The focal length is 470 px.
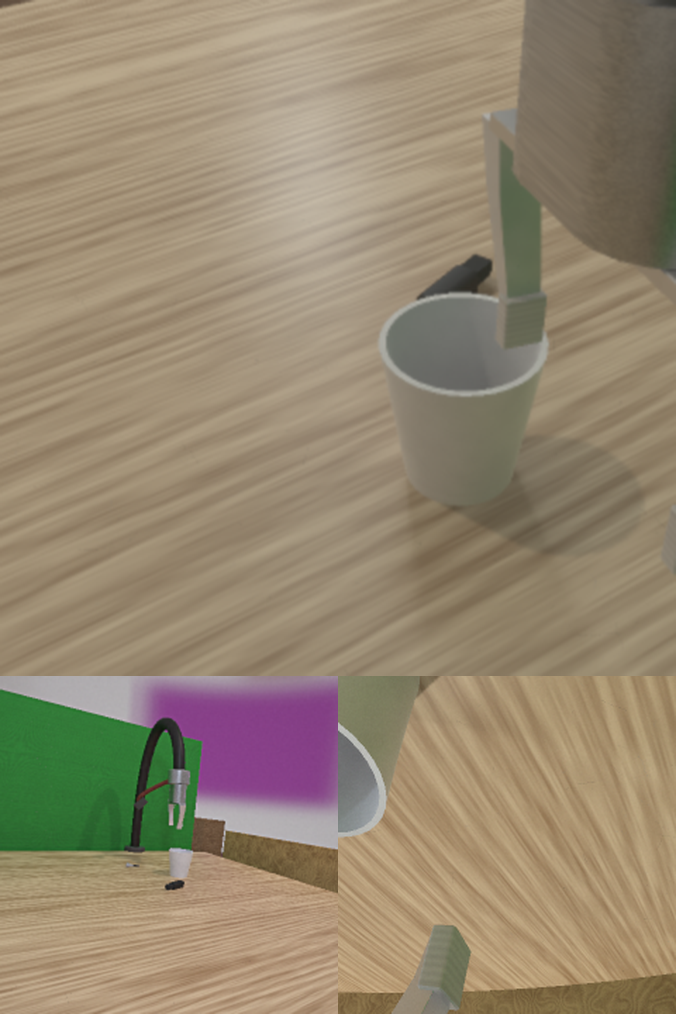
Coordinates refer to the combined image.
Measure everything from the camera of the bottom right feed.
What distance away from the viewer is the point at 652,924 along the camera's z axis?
36.9 cm

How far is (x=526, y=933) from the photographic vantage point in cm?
40.7

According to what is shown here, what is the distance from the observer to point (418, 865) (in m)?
0.35

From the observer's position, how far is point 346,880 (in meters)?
0.39

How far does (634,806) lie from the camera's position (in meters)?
0.27
